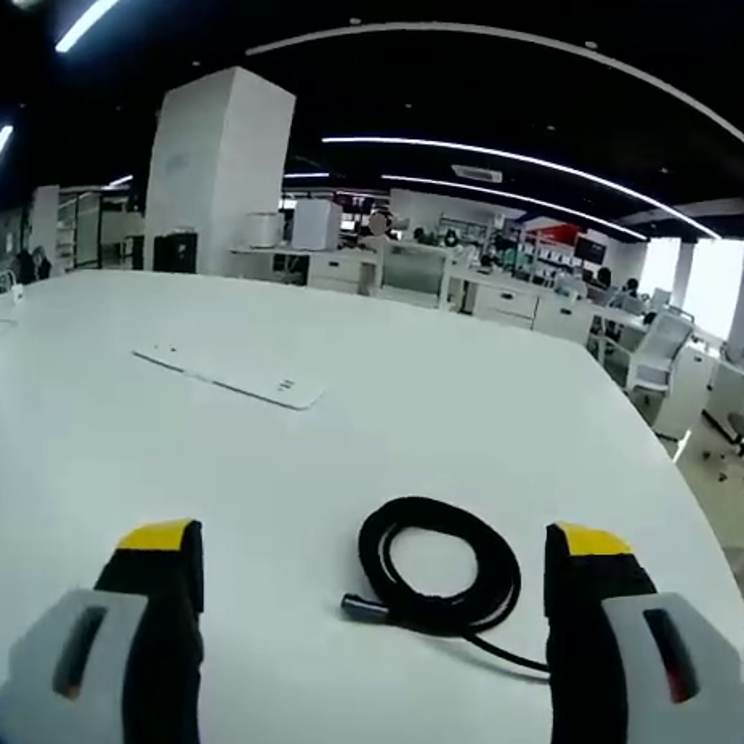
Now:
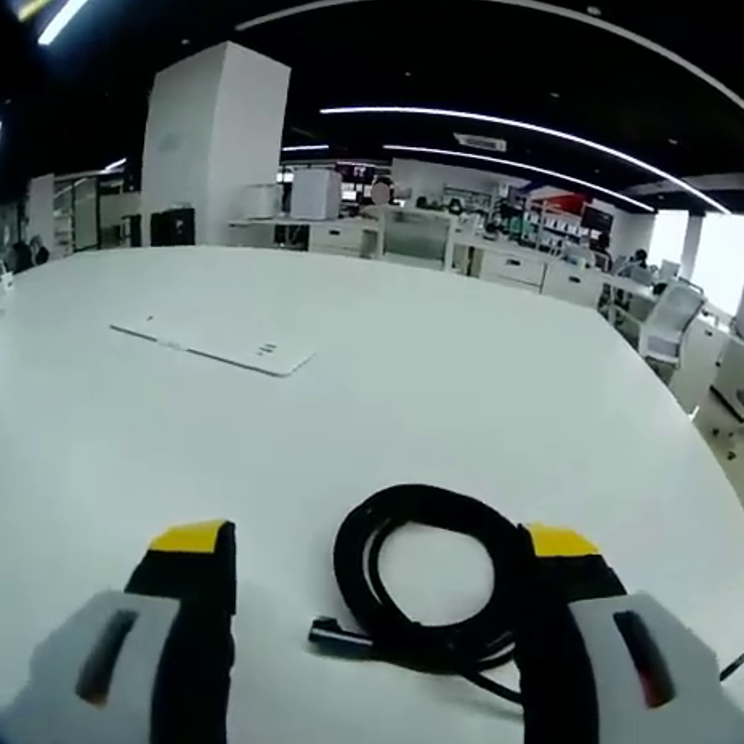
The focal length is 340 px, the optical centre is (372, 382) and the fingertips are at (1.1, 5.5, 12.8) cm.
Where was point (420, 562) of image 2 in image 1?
[422, 555]
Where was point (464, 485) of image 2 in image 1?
[455, 500]
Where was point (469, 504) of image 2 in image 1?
[460, 514]
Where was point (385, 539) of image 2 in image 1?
[393, 538]
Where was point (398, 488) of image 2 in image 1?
[404, 499]
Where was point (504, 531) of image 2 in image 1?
[487, 533]
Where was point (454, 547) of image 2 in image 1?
[448, 546]
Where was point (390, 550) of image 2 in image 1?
[398, 546]
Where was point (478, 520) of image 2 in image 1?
[468, 526]
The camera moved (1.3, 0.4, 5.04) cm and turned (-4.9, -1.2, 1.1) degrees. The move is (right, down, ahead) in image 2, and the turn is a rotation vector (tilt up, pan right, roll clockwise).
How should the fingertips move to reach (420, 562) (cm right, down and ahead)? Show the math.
In image 1: (422, 555)
Lens distortion: too large to triangulate
Depth ≈ 14.2 cm
Right of the camera ≈ 2.2 cm
Down from the camera ≈ 8.4 cm
From the fingertips = (right, down, depth) − fingertips = (2.2, 8.4, 14.2) − (1.1, 5.5, 12.8) = (1.1, 2.9, 1.4) cm
Would the fingertips close on that exact spot? no
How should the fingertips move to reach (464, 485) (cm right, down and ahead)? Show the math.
In image 1: (455, 500)
Lens distortion: too large to triangulate
Depth ≈ 18.8 cm
Right of the camera ≈ 5.4 cm
Down from the camera ≈ 6.0 cm
From the fingertips = (right, down, depth) − fingertips = (5.4, 6.0, 18.8) − (1.1, 5.5, 12.8) = (4.3, 0.5, 6.0) cm
Would the fingertips close on that exact spot? no
